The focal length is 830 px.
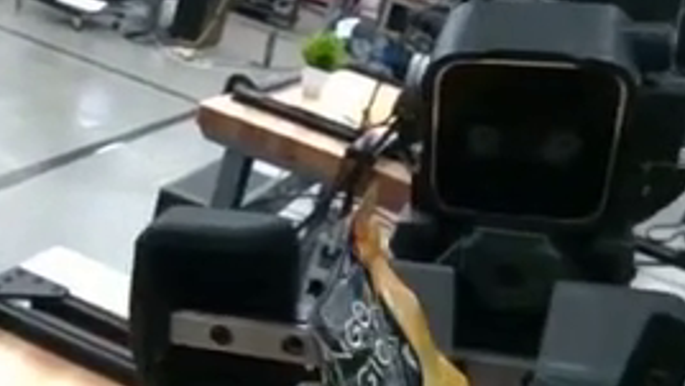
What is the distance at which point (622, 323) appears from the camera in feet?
0.59

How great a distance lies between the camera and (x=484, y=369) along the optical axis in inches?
8.06

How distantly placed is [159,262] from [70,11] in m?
5.91

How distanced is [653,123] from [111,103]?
4591mm

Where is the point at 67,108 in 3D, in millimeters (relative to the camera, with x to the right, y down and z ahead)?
(-1428, -435, 4250)

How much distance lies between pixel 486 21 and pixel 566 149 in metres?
0.04

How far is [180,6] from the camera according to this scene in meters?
5.60

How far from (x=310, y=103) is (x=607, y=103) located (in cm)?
174.6

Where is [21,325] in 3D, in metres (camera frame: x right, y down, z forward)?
(-0.288, 0.118, 0.711)

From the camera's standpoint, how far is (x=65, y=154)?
3.69m

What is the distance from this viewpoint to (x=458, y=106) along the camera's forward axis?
21.4 centimetres

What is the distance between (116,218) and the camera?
322.0 centimetres

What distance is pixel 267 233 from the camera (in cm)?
21.1

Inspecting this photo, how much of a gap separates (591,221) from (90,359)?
57.7 cm

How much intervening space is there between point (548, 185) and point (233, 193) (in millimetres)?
1601

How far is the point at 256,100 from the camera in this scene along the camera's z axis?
184.8 cm

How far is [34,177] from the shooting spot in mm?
3349

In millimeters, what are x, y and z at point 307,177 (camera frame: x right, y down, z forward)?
(-74, -28, 1699)
